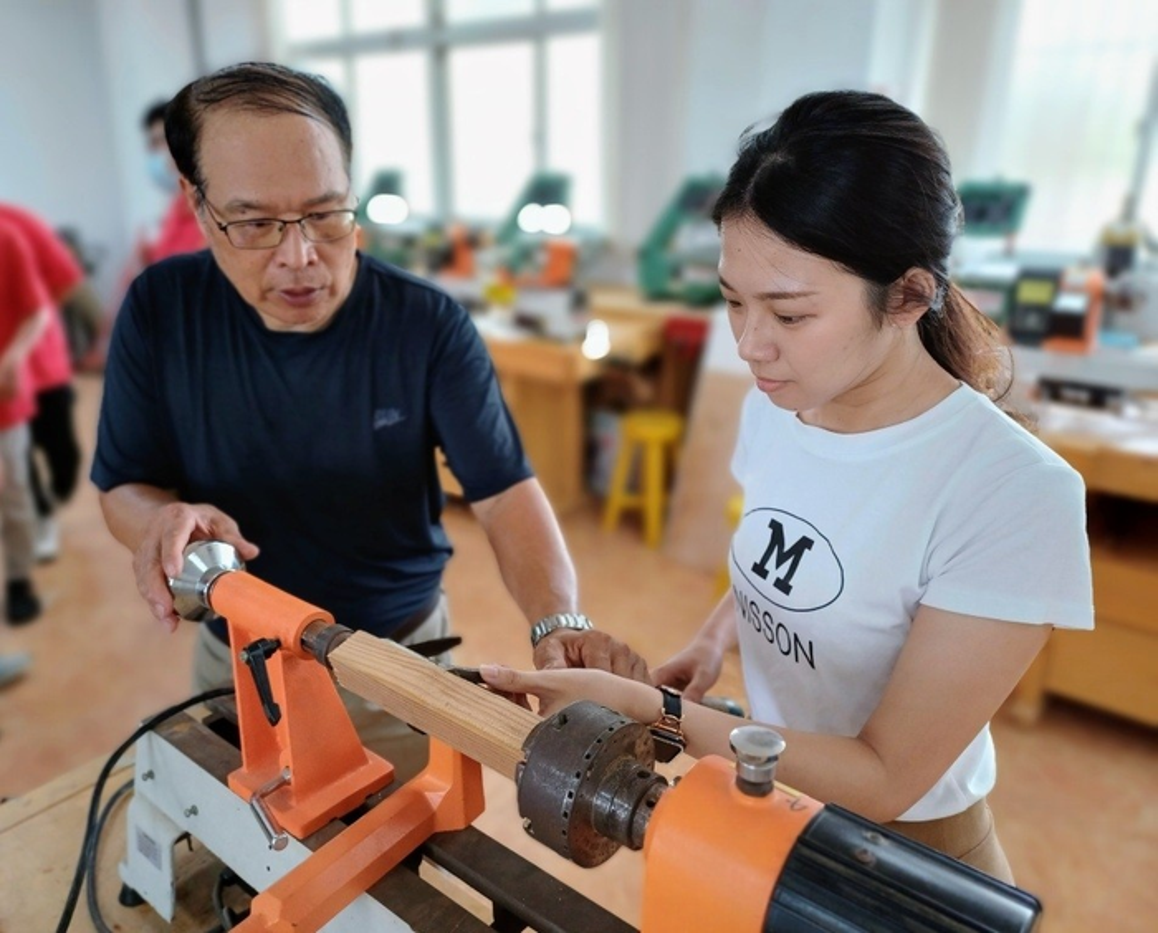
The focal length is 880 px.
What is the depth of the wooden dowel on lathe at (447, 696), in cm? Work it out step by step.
Edges: (329, 654), (524, 753)
Real span: about 19.6 cm
Apparent span = sqrt((524 - 329)^2 + (753 - 654)^2) = 219 px
Depth = focal length * real span / apparent span = 880 * 19.6 / 219 = 78.8 cm
